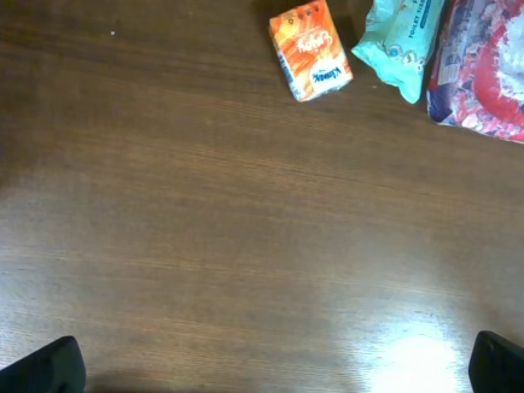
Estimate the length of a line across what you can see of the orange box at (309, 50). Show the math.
Actual span ~ 5.4 cm
Edge pixels: (281, 61), (339, 40)
Span in the image = sqrt((339 - 281)**2 + (61 - 40)**2) = 62 px
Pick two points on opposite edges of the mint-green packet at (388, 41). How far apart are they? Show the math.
Actual span ~ 6.1 cm
Edge pixels: (364, 35), (431, 52)
Span in the image = sqrt((431 - 364)**2 + (52 - 35)**2) = 69 px
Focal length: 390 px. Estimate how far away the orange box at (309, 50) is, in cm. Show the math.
Distance from the camera = focal length * actual span / span in the image = 390 * 5.4 / 62 = 34.0 cm
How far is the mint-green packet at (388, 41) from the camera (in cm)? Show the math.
Distance from the camera = focal length * actual span / span in the image = 390 * 6.1 / 69 = 34.5 cm
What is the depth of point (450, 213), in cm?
41.4
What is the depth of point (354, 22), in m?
0.374
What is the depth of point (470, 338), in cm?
43.6
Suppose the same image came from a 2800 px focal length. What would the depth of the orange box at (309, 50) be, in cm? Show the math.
Distance from the camera = focal length * actual span / span in the image = 2800 * 5.4 / 62 = 243.9 cm
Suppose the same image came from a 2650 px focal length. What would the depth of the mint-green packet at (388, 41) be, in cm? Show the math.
Distance from the camera = focal length * actual span / span in the image = 2650 * 6.1 / 69 = 234.3 cm
